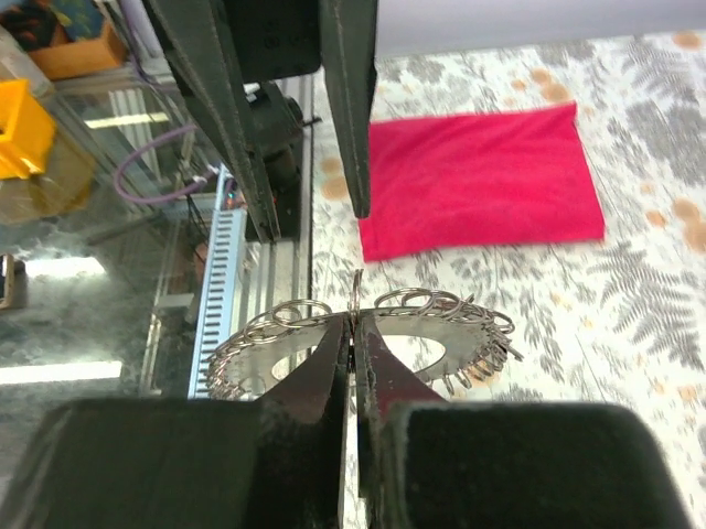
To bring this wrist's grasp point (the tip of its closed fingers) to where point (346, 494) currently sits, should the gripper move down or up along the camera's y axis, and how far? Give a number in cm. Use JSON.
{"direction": "down", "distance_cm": 2.5}

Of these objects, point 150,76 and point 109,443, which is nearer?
point 109,443

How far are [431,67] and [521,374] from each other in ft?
1.589

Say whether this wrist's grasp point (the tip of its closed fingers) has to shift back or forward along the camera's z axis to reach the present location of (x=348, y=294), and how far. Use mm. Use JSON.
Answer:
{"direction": "forward", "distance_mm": 356}

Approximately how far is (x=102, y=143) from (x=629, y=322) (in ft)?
2.478

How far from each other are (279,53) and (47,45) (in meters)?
0.756

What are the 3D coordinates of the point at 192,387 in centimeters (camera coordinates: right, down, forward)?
(-17.9, 12.9, 46.8)

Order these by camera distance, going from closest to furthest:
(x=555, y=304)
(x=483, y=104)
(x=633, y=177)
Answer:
1. (x=555, y=304)
2. (x=633, y=177)
3. (x=483, y=104)

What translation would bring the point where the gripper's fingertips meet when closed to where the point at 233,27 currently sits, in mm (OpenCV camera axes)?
(-46, -110, 11)

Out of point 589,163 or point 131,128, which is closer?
point 589,163

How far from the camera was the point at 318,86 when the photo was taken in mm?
674

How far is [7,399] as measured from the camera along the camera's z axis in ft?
1.571

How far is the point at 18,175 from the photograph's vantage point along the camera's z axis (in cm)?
62.5

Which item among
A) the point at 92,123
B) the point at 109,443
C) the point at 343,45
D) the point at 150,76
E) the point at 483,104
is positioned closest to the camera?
the point at 109,443

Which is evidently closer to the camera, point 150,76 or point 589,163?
point 589,163

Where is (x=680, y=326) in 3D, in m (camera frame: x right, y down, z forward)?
(0.346, 0.061, 0.456)

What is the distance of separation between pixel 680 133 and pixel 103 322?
2.568 ft

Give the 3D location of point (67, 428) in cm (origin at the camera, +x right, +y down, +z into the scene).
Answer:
(-2.2, 1.2, 3.3)

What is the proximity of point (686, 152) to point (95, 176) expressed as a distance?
2.682 ft

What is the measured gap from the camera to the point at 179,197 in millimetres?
593

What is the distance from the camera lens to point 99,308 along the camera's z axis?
20.62 inches

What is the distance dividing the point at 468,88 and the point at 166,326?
0.537 metres

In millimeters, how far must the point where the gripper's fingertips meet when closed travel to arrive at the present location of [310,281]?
376

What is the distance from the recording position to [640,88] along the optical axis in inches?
24.35

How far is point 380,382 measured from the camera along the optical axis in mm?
87

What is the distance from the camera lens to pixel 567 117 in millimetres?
568

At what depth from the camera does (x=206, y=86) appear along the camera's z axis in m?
0.129
